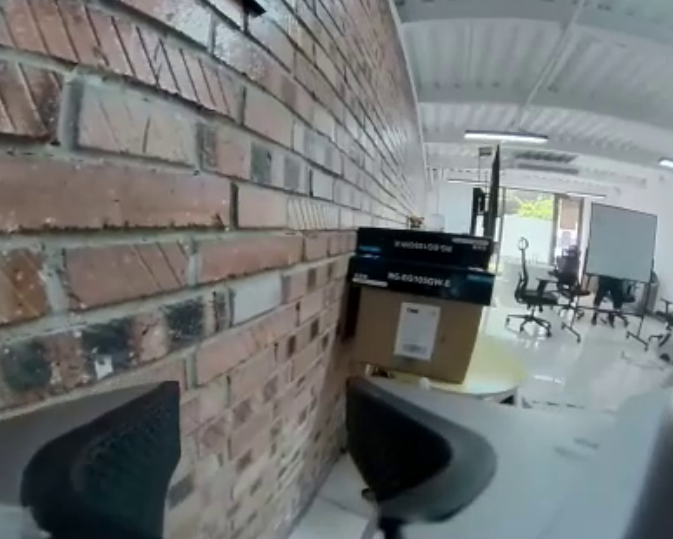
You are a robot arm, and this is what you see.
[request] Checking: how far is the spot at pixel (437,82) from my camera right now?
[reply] 278.4 cm
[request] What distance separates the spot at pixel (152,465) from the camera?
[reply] 5.8 cm
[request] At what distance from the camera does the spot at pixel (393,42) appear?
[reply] 125.0 cm
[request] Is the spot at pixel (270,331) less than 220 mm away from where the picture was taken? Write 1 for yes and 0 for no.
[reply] 0
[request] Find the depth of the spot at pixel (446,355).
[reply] 70.6 cm
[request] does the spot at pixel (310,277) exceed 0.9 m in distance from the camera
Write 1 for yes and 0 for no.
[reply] 0
